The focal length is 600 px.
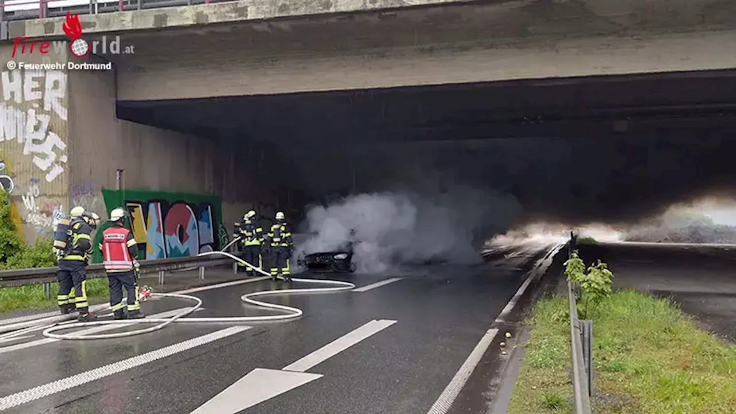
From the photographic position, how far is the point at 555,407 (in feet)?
17.4

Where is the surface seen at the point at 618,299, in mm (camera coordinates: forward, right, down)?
(11102, 4613, 1696)

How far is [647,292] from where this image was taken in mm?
13320

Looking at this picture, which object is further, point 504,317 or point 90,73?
point 90,73

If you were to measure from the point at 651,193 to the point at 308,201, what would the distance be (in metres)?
26.3

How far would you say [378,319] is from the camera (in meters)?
10.2

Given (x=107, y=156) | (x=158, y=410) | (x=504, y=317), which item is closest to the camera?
(x=158, y=410)

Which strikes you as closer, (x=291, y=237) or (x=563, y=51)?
(x=563, y=51)

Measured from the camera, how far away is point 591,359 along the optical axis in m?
5.64

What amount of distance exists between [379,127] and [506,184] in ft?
49.4

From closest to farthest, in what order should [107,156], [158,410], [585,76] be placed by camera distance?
[158,410] < [585,76] < [107,156]

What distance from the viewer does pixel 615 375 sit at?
21.2 ft

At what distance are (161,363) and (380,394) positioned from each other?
2.66 m

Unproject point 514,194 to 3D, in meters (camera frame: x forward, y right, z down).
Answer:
(36.88, 8.97, -0.79)

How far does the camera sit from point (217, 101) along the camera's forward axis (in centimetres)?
1669

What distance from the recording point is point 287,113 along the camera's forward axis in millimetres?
19562

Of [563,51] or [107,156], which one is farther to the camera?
[107,156]

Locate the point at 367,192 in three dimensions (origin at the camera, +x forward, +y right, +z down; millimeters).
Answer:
(27891, -13, -677)

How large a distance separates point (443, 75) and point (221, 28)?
5.36 metres

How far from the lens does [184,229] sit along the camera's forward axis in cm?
1950

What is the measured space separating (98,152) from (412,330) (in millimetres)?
10794

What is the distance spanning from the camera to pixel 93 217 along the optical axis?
10312 millimetres

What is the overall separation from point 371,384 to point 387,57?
33.7 feet
